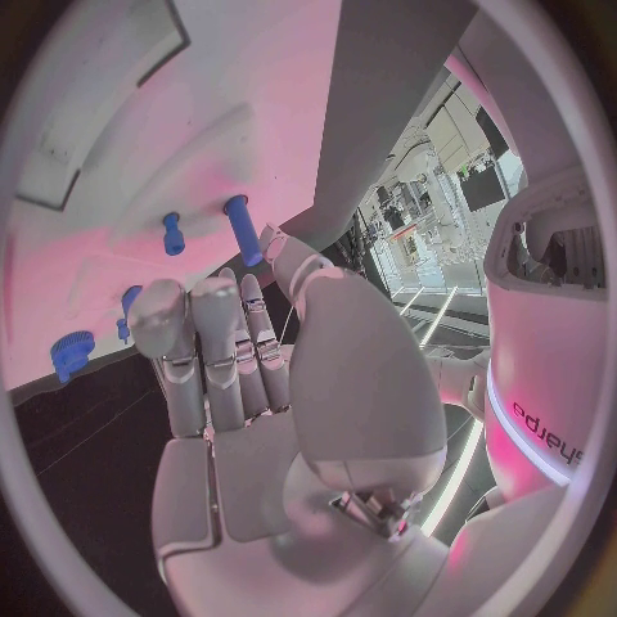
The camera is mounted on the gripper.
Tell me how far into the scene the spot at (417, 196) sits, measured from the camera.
2503 mm, roughly.
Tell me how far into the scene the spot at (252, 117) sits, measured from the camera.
71 mm, roughly.
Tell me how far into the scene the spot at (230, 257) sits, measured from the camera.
220 mm, roughly.
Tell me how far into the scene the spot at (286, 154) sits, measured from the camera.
114 mm, roughly.
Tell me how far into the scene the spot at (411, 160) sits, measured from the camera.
1598 mm, roughly.
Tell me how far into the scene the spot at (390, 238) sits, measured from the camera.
2770 mm, roughly.
